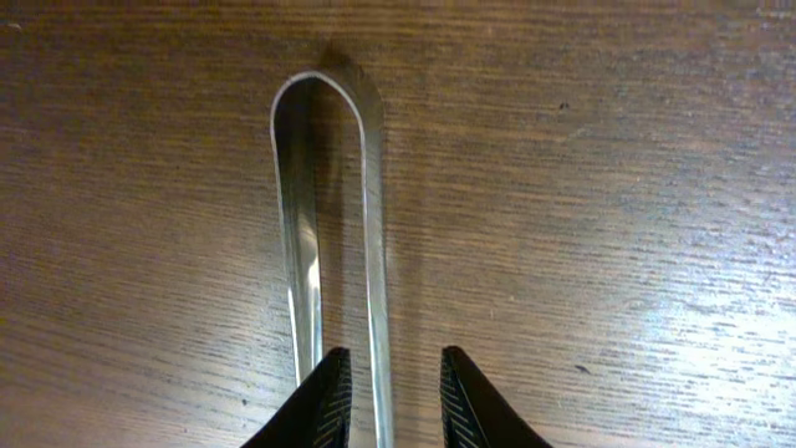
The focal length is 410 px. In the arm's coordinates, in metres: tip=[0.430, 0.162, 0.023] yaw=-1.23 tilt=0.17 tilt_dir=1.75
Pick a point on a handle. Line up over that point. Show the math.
Handle: pixel (305, 237)
Going straight down, the gripper lands at: (414, 293)
Gap right in the picture: about -0.032 m
Gap up in the picture: about 0.017 m
Picture right, in the arm's axes = (cos(yaw), sin(yaw)) = (cos(-1.23), sin(-1.23)) = (0.334, -0.942)
Picture up, in the arm's axes = (-sin(yaw), cos(yaw)) = (0.942, 0.334)
Move = gap right * picture right + gap up * picture up = -0.032 * (0.334, -0.942) + 0.017 * (0.942, 0.334) = (0.005, 0.036) m
Goal = tip + move = (0.430, 0.162) + (0.005, 0.036) = (0.435, 0.198) m
Length of the move = sqrt(0.005^2 + 0.036^2) = 0.036 m
Lined up already (within 0.02 m)? 0.036 >= 0.02, so no
